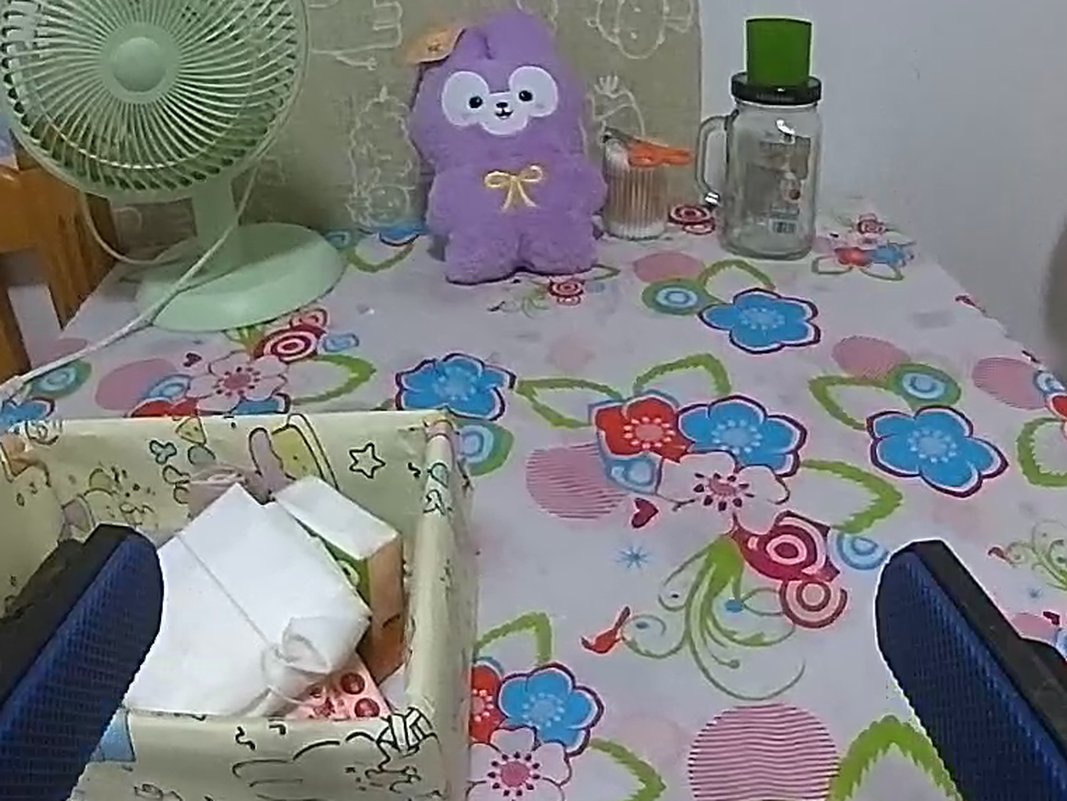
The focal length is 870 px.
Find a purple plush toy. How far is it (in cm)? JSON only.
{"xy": [516, 197], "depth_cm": 64.9}
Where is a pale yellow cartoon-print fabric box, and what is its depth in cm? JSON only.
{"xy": [267, 798], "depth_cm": 20.6}
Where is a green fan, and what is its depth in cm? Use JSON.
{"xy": [150, 44], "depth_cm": 48.5}
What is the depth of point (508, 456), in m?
0.465
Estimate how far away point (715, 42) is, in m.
0.747
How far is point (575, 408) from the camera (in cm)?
50.3
